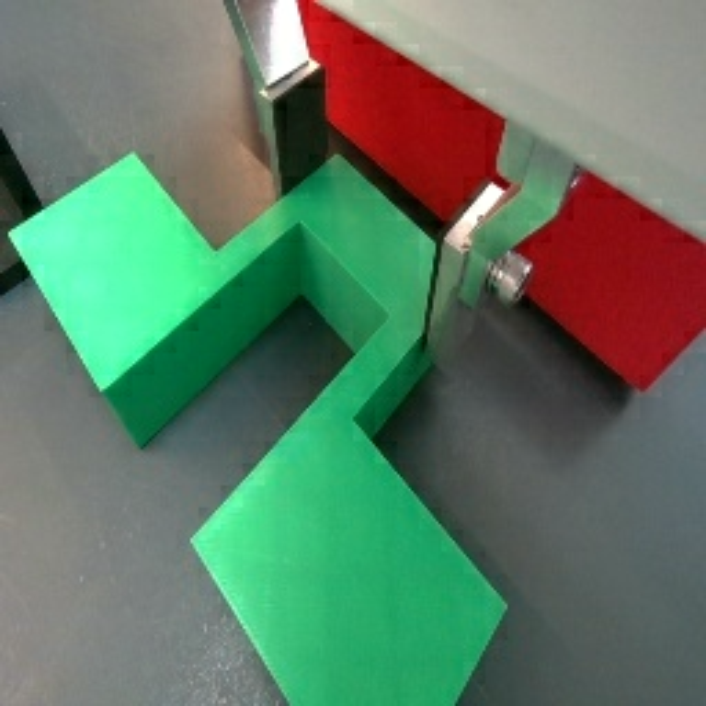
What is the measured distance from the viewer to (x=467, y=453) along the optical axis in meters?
0.15

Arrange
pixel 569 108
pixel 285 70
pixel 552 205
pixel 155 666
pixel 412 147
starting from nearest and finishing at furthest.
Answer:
pixel 569 108 < pixel 552 205 < pixel 155 666 < pixel 285 70 < pixel 412 147

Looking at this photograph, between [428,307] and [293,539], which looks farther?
[428,307]

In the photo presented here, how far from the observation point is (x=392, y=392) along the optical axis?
0.473 ft

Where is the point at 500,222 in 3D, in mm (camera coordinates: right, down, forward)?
(38, -24, 104)

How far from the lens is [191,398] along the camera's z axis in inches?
5.86

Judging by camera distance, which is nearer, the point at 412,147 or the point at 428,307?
the point at 428,307

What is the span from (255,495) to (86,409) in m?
0.07

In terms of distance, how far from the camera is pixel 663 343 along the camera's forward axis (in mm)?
137

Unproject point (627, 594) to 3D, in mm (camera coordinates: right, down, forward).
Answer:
(86, 55, 129)

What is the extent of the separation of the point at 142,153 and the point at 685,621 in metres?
0.24

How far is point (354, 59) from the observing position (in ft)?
0.58

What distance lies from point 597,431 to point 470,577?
0.07m

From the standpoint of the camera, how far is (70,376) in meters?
0.15

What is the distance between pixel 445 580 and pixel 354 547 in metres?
0.02

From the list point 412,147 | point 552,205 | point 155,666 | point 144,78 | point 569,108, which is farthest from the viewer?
point 144,78

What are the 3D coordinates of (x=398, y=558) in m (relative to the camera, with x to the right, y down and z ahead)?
(0.014, 0.041, 0.113)

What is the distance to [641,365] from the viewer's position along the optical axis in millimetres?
146

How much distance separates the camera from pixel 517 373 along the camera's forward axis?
0.522 feet

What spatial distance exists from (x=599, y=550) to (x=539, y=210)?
8.8cm

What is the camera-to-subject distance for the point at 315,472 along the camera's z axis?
12.1 cm

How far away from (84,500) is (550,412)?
6.20 inches

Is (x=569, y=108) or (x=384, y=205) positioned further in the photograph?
(x=384, y=205)
